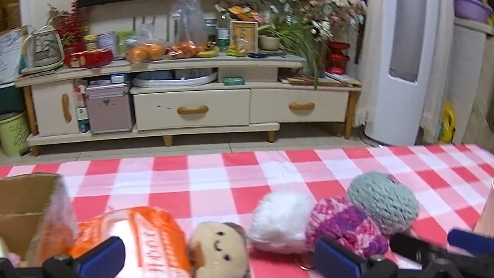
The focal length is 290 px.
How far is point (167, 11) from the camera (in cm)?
128.9
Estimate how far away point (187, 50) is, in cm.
116.7
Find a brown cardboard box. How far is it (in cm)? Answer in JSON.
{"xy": [30, 225], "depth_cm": 22.6}
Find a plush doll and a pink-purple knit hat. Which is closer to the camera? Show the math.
Plush doll: at (217, 251), depth: about 18.9 cm
Pink-purple knit hat: at (339, 220), depth: about 23.4 cm
Depths: 18.9 < 23.4
Answer: plush doll
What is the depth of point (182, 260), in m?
0.196
